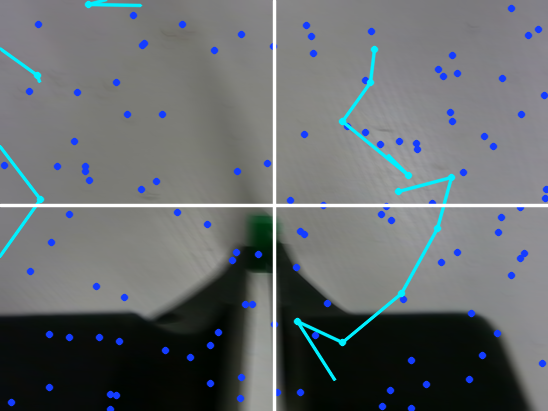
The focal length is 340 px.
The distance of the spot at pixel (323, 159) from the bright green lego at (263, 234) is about 3.9cm.
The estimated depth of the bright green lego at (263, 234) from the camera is 14.2cm.
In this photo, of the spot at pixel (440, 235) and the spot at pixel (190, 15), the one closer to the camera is the spot at pixel (190, 15).
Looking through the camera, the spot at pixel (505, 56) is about 12.4cm away.
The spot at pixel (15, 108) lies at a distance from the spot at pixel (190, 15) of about 7.9cm.
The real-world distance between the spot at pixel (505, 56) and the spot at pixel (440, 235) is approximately 7.3cm.
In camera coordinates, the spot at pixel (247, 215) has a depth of 14.6cm.
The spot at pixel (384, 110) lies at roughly 13.1cm from the camera.
